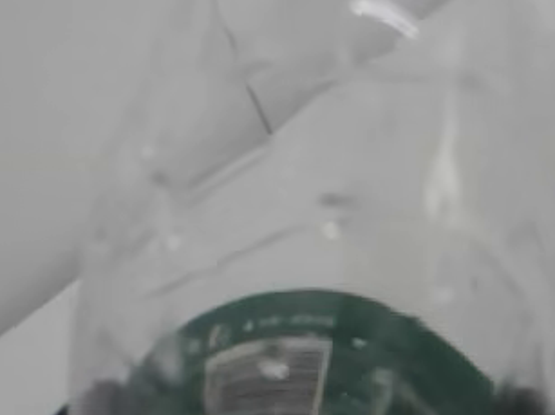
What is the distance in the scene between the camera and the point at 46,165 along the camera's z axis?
46.0cm

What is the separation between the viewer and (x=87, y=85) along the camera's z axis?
1.542ft

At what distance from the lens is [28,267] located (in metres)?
0.461

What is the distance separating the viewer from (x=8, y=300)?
456 millimetres

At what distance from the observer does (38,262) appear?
0.464 meters

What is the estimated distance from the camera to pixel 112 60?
1.567 ft

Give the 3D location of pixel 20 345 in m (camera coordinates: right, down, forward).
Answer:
(-0.126, 0.068, 0.443)

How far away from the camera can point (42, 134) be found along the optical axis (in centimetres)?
45.7

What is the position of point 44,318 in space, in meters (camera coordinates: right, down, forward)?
(-0.118, 0.056, 0.458)

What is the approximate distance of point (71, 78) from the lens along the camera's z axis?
1.520 ft

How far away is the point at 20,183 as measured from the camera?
452 millimetres
